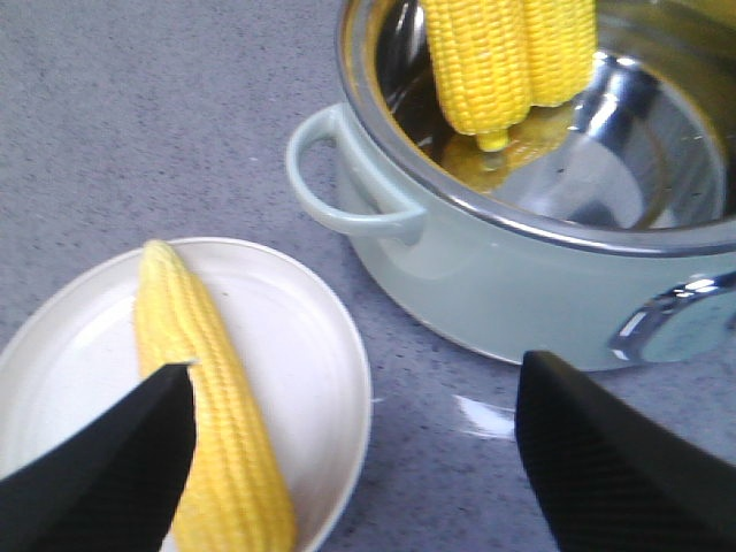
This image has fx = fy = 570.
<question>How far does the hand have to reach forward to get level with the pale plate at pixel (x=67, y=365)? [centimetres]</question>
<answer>17.4cm</answer>
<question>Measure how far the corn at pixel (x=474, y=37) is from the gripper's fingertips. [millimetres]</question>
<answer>222mm</answer>
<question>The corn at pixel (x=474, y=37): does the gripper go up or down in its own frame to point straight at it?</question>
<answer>up</answer>
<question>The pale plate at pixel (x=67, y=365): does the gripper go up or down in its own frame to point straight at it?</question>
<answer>down</answer>
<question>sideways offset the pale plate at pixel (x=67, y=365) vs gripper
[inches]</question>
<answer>left 6.2in</answer>
